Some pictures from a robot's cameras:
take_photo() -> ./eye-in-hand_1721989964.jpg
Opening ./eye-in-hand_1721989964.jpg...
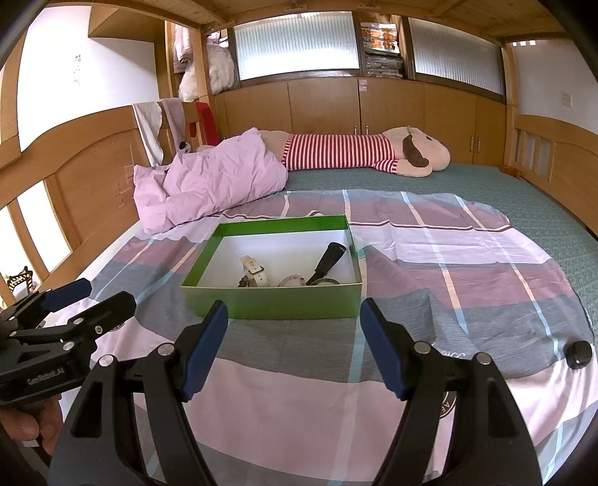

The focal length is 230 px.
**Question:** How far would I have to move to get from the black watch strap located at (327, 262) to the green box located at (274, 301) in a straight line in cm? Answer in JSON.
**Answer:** {"result_cm": 14.8}

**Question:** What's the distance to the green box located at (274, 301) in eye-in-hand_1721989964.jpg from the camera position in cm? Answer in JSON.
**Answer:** {"result_cm": 32.0}

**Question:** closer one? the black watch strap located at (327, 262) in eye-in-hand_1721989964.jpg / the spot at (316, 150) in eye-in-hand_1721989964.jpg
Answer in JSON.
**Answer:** {"result": "black watch strap located at (327, 262) in eye-in-hand_1721989964.jpg"}

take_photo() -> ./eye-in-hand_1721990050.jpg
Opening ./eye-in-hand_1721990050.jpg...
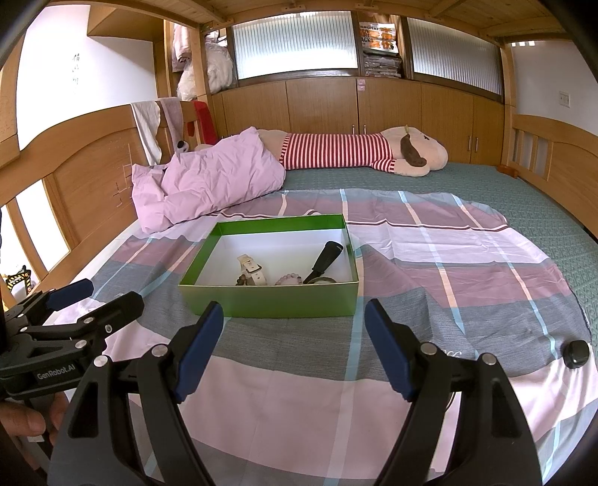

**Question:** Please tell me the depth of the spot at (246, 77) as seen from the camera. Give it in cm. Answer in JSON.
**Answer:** {"result_cm": 109.6}

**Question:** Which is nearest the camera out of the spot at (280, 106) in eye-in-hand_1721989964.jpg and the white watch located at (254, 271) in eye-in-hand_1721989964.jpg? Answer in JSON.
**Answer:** {"result": "white watch located at (254, 271) in eye-in-hand_1721989964.jpg"}

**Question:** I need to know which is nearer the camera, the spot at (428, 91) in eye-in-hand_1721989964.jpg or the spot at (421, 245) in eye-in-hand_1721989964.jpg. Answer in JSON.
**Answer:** {"result": "spot at (421, 245) in eye-in-hand_1721989964.jpg"}

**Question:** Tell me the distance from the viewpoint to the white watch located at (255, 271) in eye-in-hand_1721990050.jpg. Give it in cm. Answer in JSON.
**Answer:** {"result_cm": 36.9}

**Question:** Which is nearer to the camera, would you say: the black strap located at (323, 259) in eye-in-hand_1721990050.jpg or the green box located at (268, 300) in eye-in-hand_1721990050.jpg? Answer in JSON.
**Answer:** {"result": "green box"}

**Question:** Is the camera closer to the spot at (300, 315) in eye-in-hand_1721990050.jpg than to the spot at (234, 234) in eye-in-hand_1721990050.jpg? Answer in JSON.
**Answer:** {"result": true}

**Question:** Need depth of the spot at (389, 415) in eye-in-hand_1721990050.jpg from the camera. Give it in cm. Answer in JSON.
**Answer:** {"result_cm": 19.5}

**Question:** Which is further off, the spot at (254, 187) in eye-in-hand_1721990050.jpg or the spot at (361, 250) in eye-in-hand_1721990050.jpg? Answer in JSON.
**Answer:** {"result": "spot at (254, 187) in eye-in-hand_1721990050.jpg"}

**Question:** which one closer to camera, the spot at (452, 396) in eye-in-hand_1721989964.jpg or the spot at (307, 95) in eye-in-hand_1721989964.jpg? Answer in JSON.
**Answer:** {"result": "spot at (452, 396) in eye-in-hand_1721989964.jpg"}

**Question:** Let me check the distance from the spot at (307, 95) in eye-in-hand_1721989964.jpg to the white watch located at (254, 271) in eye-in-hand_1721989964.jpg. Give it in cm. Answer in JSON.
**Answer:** {"result_cm": 110.7}

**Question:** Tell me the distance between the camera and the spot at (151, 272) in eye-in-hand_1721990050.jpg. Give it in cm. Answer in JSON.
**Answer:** {"result_cm": 43.9}

